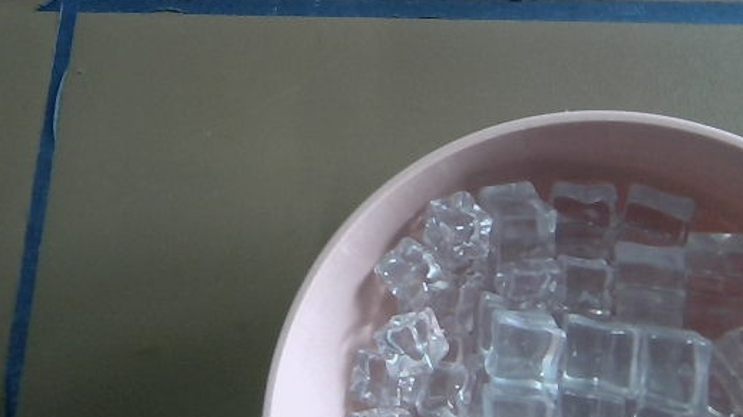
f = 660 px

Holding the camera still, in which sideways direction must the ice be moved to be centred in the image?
left
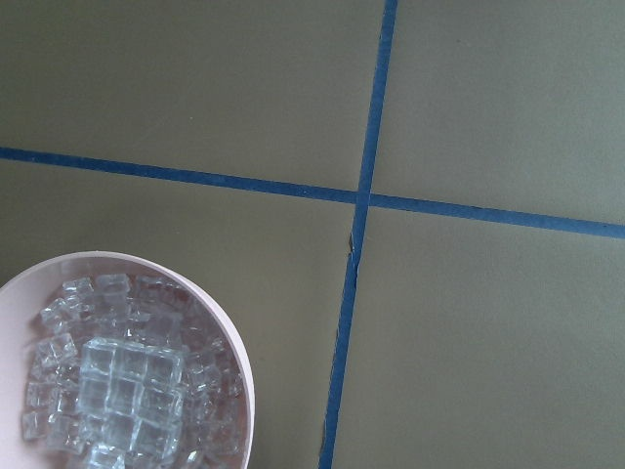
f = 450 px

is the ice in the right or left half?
left
